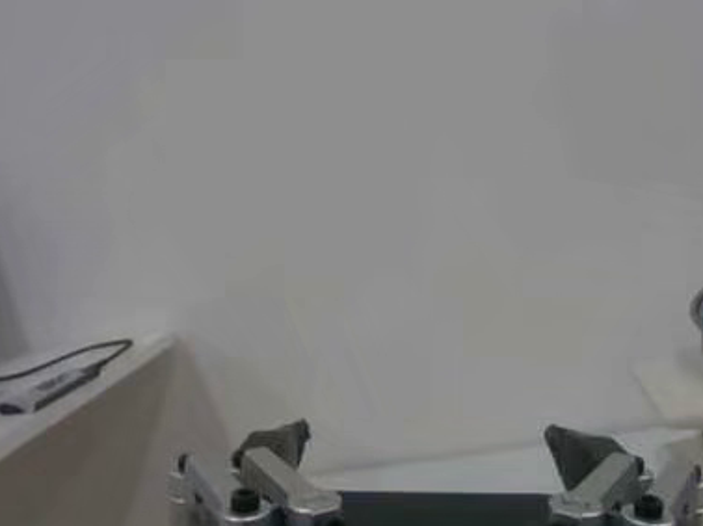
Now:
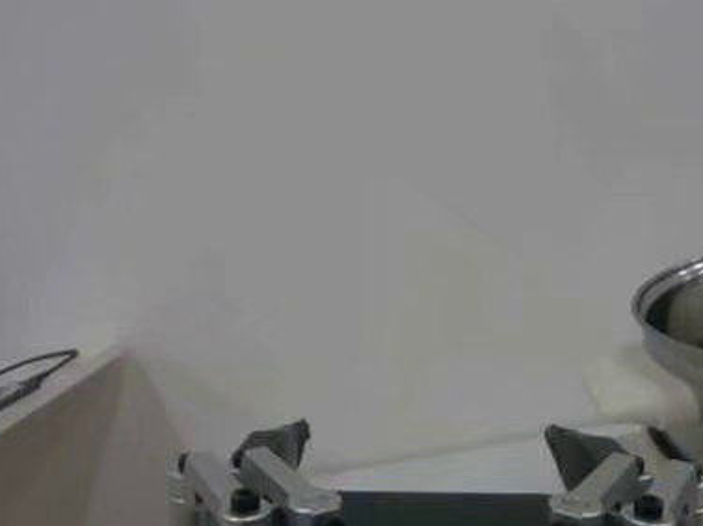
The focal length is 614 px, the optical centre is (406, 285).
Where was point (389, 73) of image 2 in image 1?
[441, 74]
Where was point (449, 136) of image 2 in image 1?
[499, 137]
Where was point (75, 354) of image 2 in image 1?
[129, 343]
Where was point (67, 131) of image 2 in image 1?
[127, 127]
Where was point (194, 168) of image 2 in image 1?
[247, 165]
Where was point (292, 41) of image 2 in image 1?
[347, 42]
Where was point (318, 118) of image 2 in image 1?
[370, 117]
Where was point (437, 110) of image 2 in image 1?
[489, 111]
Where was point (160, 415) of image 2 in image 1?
[208, 405]
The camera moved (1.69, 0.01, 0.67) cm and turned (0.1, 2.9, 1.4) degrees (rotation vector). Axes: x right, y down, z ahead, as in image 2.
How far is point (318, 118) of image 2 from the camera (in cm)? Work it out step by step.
In image 1: (370, 117)
Lens distortion: small
Corrected for the turn = (370, 117) rotated by (-0.1, -2.9, -1.4) degrees = (335, 119)
Disparity in x = 335 - 318 = 17 px
Pixels from centre = 335 - 406 = -71 px
Depth = (focal length * move right - pixels from centre * move ahead) / disparity = (614 * 1.69 - (-71) * 0.67) / 17 = (1037.66 - (-47.57)) / 17 = 1085.23 / 17 = 63.8 cm
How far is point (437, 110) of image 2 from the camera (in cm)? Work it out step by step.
In image 1: (489, 111)
Lens distortion: small
Corrected for the turn = (489, 111) rotated by (-0.1, -2.9, -1.4) degrees = (453, 111)
Disparity in x = 453 - 437 = 16 px
Pixels from centre = 453 - 406 = 47 px
Depth = (focal length * move right - pixels from centre * move ahead) / disparity = (614 * 1.69 - 47 * 0.67) / 16 = (1037.66 - 31.49) / 16 = 1006.17 / 16 = 62.9 cm
